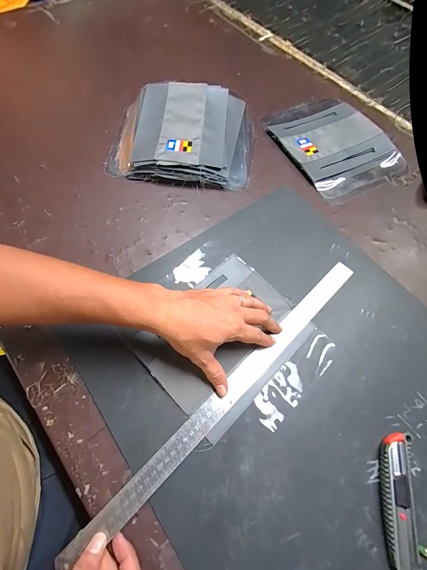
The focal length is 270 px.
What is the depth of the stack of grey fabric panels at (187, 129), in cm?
55.6
